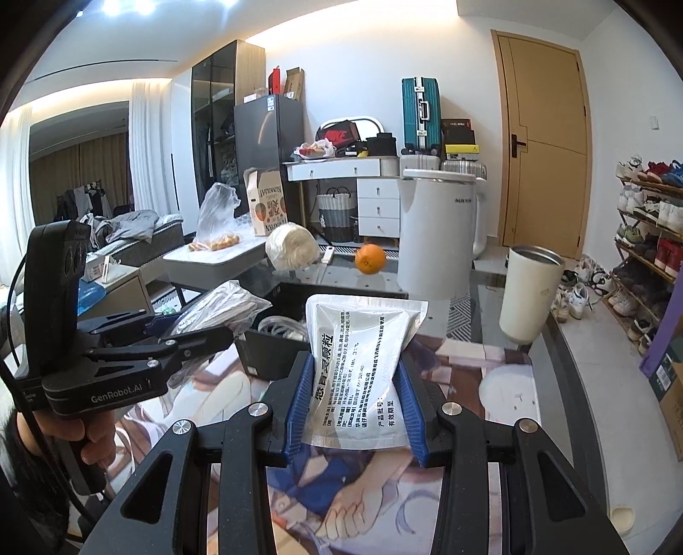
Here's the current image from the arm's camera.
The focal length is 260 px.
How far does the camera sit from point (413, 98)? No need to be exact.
1.5 metres or so.
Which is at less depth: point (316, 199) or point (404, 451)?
That's point (404, 451).
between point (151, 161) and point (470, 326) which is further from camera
Point (151, 161) is the farther one.
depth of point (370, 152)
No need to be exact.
Roughly 1.8 metres.
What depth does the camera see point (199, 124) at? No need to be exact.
Somewhere near 2.1 metres.
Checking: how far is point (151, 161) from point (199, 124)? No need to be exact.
0.9 metres
